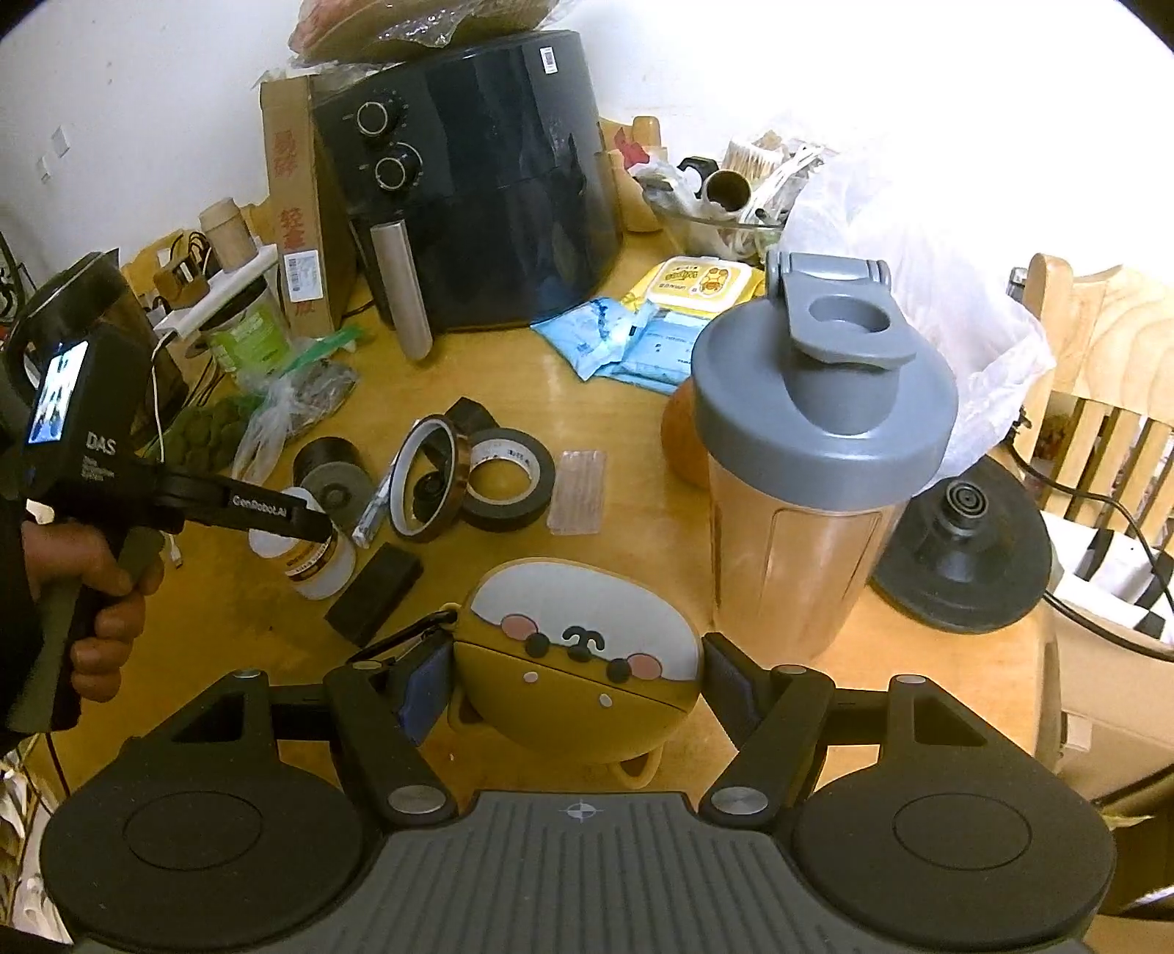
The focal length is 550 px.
Prompt: If an object sitting exactly at the photo's centre swapped places with the cardboard box at pixel 315,246, which way would the cardboard box at pixel 315,246 move, left or right?
Response: right

Prompt: If you ran np.flipud on the photo, which side would the cardboard box at pixel 315,246 appear on, left or right?
Response: left

